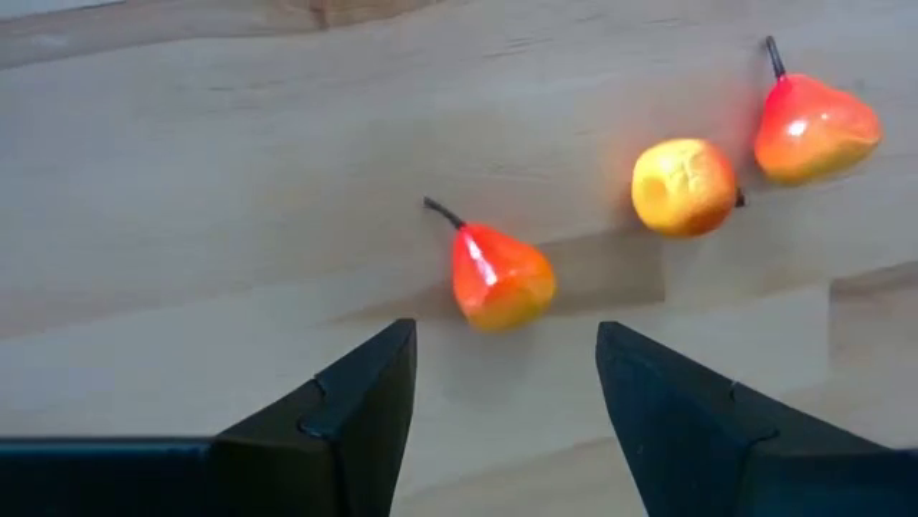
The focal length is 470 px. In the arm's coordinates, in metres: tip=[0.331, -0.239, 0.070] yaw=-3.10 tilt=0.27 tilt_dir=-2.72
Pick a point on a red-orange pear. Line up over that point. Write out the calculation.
Red-orange pear: pixel (499, 277)
Going straight down, the gripper lands at: (470, 302)
Error right in the picture ≈ 0.008 m
Error up in the picture ≈ 0.008 m
Picture right, in the arm's axes = (cos(yaw), sin(yaw)) = (cos(-3.10), sin(-3.10)) = (-0.999, -0.042)
Picture up, in the arm's axes = (-sin(yaw), cos(yaw)) = (0.042, -0.999)
Move = error right × picture right + error up × picture up = 0.008 × (-0.999, -0.042) + 0.008 × (0.042, -0.999) = (-0.008, -0.008) m
Goal = tip + move = (0.331, -0.239) + (-0.008, -0.008) = (0.323, -0.247) m
Length of the move = √((-0.008)² + (-0.008)²) = 0.011 m
Lined up already (within 0.02 m)? 0.011 < 0.02, so yes
